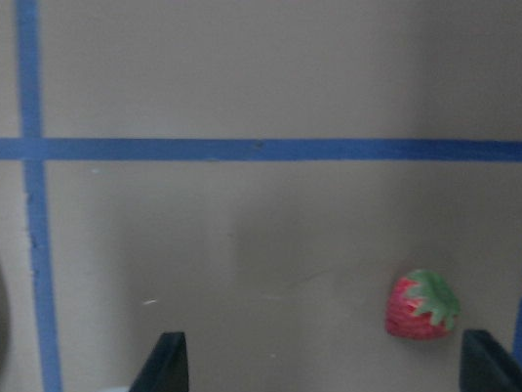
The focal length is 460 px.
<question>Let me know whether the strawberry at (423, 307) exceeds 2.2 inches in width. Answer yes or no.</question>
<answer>no</answer>
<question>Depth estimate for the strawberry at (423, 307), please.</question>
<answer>I'd estimate 20.3 centimetres.</answer>
